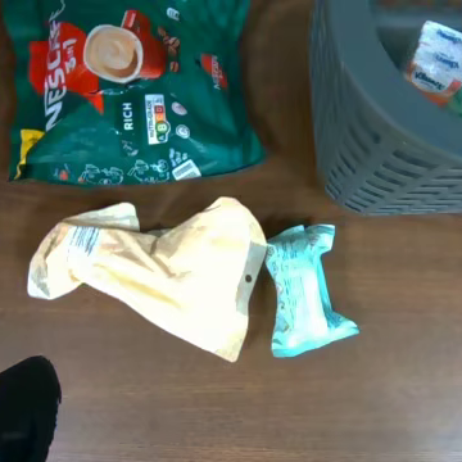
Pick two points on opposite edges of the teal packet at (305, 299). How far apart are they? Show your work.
True span ≈ 11.4 cm
Opposite edges: (289, 229), (317, 348)
Span in the image = √((317 - 289)² + (348 - 229)²) = 122 px
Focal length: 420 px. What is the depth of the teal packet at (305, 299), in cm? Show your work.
Depth = focal length · true span / span in the image = 420 · 11.4 / 122 = 39.2 cm
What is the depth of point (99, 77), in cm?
36.0
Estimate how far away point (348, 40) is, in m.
0.16
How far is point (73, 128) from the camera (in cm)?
35.7
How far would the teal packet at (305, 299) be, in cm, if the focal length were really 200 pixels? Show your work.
Depth = focal length · true span / span in the image = 200 · 11.4 / 122 = 18.7 cm
